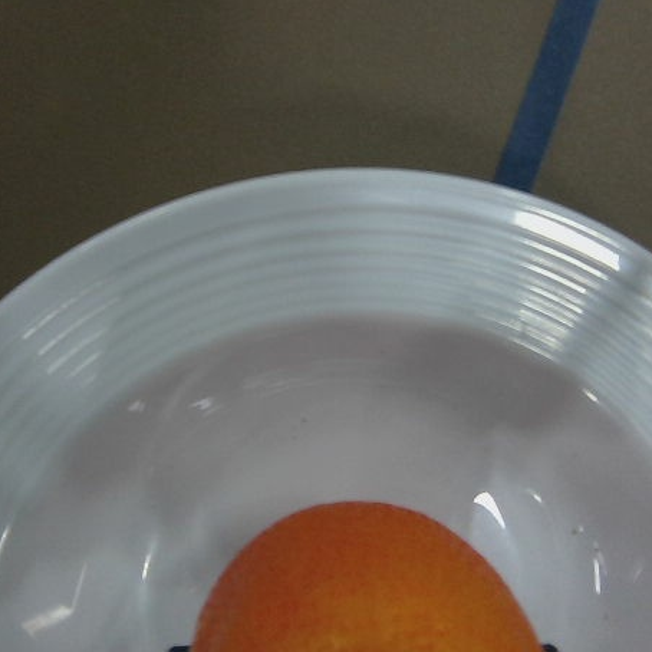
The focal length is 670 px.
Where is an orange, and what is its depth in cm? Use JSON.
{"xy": [351, 576], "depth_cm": 11.8}
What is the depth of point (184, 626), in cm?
16.5
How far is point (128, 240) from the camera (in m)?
0.13
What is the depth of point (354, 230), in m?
0.13
